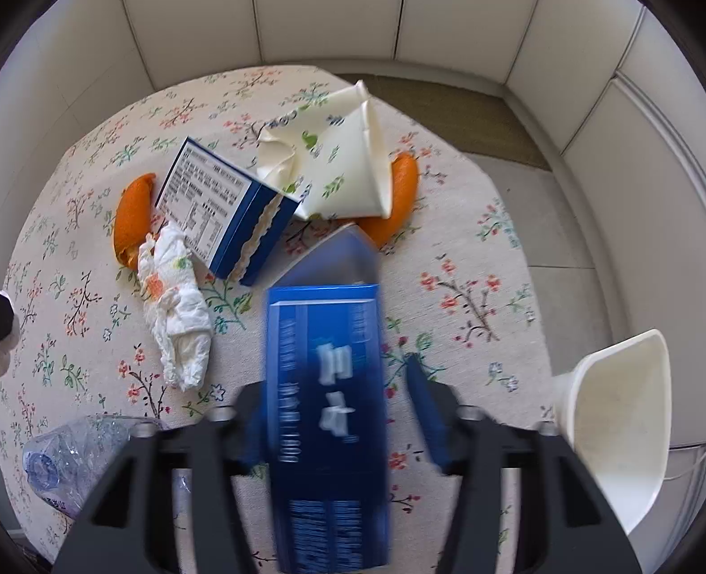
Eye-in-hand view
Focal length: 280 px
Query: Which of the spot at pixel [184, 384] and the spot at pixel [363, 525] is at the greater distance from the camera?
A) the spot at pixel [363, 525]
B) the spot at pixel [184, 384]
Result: B)
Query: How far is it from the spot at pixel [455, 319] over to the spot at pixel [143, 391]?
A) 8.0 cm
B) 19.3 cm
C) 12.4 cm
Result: B)
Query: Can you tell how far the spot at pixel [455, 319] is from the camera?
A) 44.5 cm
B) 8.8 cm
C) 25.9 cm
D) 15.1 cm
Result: D)
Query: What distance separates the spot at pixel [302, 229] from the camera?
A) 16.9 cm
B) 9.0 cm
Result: A)
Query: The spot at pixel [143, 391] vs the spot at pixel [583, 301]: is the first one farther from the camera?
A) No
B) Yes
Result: A)
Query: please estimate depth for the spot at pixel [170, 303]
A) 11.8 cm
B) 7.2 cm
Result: A)
